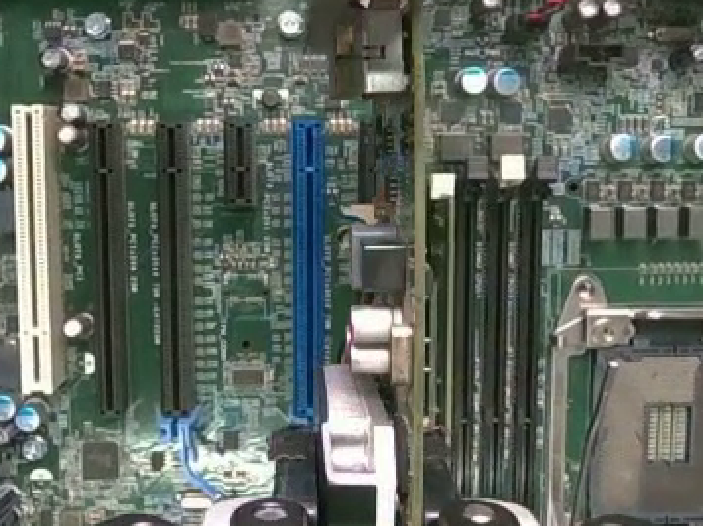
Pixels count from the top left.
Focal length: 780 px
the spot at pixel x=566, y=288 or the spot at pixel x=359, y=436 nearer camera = The spot at pixel x=359, y=436
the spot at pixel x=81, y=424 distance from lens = 0.245m
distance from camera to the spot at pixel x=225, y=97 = 0.234m
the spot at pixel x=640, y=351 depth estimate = 0.252m
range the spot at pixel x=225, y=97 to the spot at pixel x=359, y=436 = 0.135m
